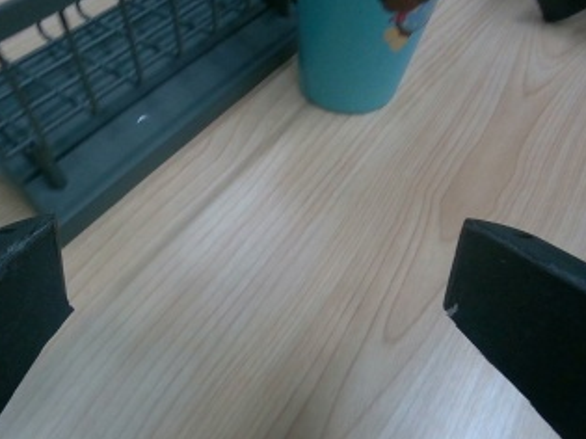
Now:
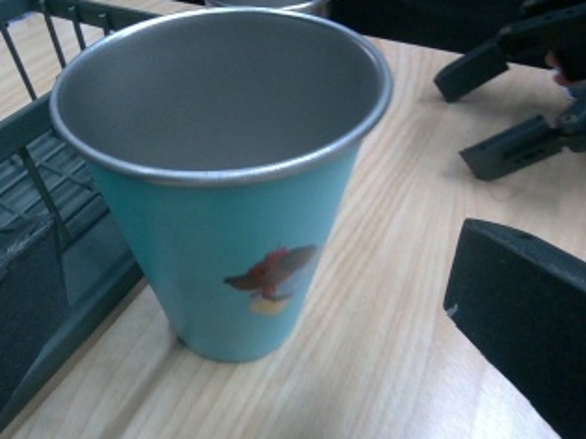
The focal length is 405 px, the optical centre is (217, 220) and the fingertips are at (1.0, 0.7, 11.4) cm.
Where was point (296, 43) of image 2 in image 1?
out of view
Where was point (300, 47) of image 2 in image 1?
out of view
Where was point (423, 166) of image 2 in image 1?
[501, 12]
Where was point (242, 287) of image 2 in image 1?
[387, 6]
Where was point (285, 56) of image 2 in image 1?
out of view
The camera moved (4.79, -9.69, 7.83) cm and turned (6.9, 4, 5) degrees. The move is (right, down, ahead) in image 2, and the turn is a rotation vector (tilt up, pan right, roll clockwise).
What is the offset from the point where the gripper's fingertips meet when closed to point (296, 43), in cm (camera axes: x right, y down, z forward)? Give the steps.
In image 1: out of view, so can't triangulate
Estimated depth ≈ 12.6 cm
Right of the camera = (x - centre x) * depth / focal length = (296 - 217) * 12.6 / 405 = 2.5 cm
Down from the camera = (y - centre y) * depth / focal length = (43 - 220) * 12.6 / 405 = -5.5 cm
From the fingertips = (right, down, depth) - fingertips = (2.5, -5.5, 12.6) - (1.0, 0.7, 11.4) = (1.5, -6.2, 1.2) cm
Would closing now pinch that exact spot? no
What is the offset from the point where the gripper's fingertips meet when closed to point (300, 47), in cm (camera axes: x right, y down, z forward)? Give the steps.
In image 1: out of view, so can't triangulate
Estimated depth ≈ 12.6 cm
Right of the camera = (x - centre x) * depth / focal length = (300 - 217) * 12.6 / 405 = 2.6 cm
Down from the camera = (y - centre y) * depth / focal length = (47 - 220) * 12.6 / 405 = -5.4 cm
From the fingertips = (right, down, depth) - fingertips = (2.6, -5.4, 12.6) - (1.0, 0.7, 11.4) = (1.6, -6.1, 1.2) cm
Would closing now pinch that exact spot? no
